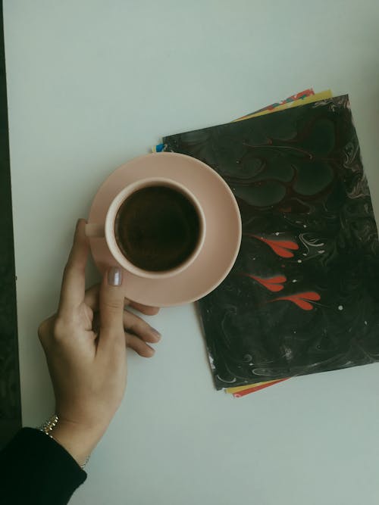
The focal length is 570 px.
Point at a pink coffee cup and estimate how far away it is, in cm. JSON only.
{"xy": [111, 218], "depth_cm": 50.7}
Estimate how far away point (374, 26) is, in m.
0.58
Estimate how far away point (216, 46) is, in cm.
58.2
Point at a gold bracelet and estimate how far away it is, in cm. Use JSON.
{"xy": [49, 429], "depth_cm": 53.0}
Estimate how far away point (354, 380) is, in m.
0.56
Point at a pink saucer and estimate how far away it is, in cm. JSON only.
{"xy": [215, 225], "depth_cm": 53.8}
